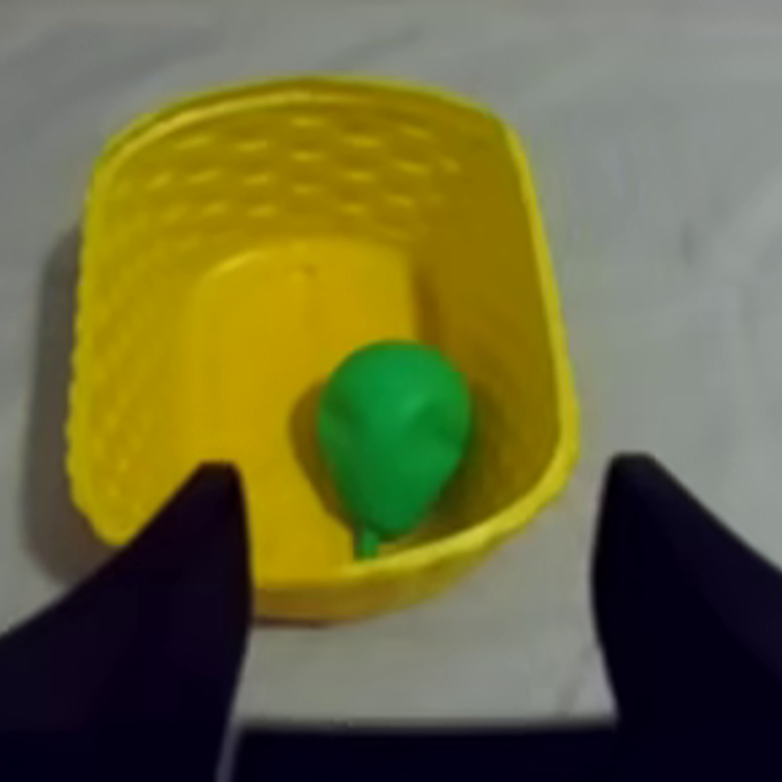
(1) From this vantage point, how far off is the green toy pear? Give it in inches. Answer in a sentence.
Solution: The green toy pear sits about 17.6 inches away.
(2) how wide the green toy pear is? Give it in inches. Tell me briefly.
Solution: Something like 2.8 inches.
